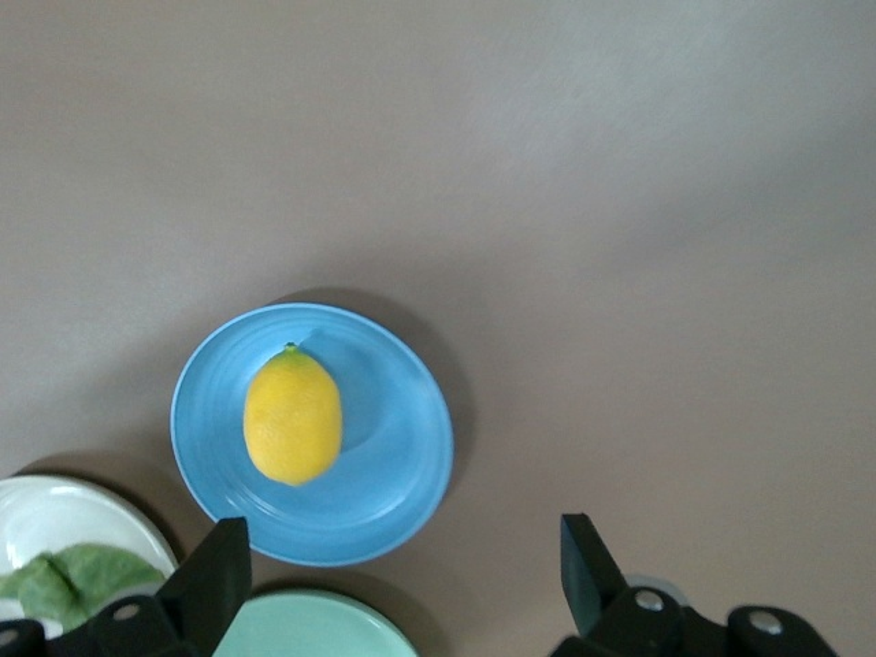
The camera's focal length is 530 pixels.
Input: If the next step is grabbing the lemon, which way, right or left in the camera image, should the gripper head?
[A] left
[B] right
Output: A
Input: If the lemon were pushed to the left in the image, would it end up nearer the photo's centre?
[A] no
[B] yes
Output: A
